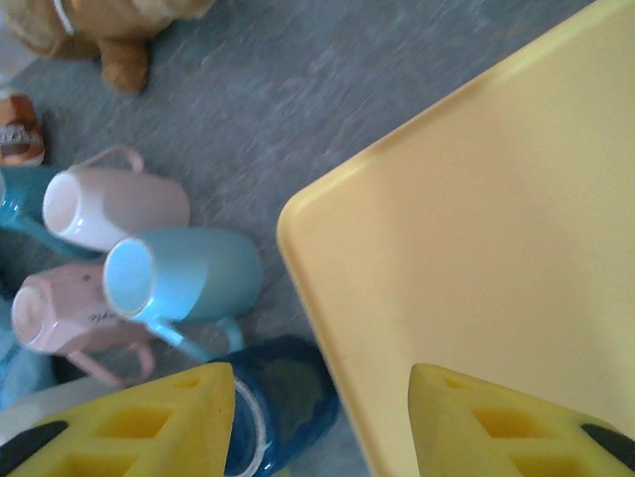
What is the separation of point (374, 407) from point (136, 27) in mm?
414

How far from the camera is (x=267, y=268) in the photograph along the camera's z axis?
13.46 inches

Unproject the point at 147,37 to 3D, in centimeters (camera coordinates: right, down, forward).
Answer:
(-18.7, -21.2, 41.2)

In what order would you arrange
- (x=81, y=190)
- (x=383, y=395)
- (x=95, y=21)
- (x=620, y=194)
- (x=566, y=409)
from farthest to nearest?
(x=95, y=21)
(x=81, y=190)
(x=383, y=395)
(x=620, y=194)
(x=566, y=409)

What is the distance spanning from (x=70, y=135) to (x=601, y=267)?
1.895 feet

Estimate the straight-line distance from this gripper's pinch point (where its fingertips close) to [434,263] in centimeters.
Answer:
19.8

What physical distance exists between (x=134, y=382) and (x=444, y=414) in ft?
1.34

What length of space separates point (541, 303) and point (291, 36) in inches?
11.66

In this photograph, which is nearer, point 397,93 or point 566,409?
point 566,409

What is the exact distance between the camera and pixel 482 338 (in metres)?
0.26

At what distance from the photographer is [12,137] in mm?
474

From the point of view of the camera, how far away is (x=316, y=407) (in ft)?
0.90

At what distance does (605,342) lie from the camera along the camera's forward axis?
0.741 ft

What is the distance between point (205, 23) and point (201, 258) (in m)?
0.26

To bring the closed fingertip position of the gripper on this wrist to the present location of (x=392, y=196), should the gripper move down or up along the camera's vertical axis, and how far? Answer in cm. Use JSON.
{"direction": "up", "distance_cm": 6.4}

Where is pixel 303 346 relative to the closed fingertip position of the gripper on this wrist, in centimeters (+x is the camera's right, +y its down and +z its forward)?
(-1.5, 5.3, 21.5)

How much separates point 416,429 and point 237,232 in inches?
11.33

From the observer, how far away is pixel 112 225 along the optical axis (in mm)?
325

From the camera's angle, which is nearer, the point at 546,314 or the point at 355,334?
the point at 546,314

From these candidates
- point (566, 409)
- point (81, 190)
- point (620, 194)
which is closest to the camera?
point (566, 409)

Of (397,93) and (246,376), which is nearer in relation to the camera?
(246,376)

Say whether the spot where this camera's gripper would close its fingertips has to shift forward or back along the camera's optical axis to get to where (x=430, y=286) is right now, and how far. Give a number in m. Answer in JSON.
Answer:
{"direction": "forward", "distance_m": 0.181}

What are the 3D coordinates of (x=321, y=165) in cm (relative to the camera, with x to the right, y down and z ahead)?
(0.0, -5.8, 32.4)

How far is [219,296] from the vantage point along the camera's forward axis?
30.0 centimetres

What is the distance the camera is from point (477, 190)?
0.26m

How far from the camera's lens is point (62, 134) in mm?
506

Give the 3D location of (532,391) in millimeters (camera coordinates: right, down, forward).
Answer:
(132, 98, 241)
